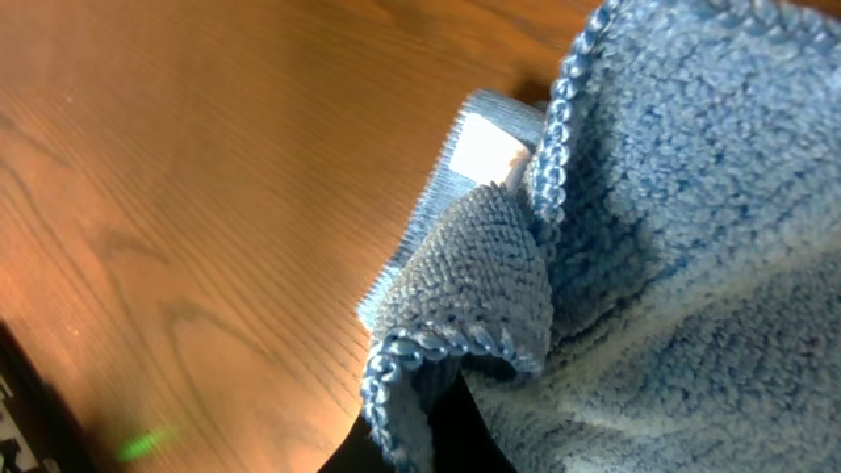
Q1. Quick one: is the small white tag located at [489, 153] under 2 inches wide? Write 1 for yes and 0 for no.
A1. 1

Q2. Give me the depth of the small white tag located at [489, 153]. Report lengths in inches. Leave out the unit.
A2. 5.4

